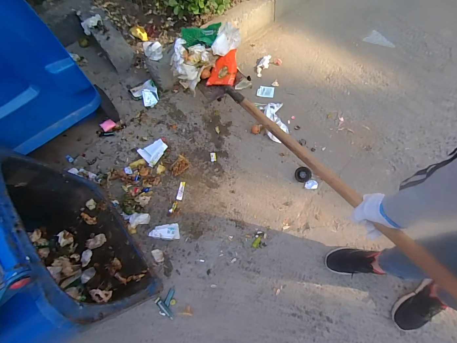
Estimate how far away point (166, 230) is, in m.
1.131
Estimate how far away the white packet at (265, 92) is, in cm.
138.6
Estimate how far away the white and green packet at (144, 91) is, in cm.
137.9
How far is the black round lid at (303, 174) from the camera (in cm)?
119.2
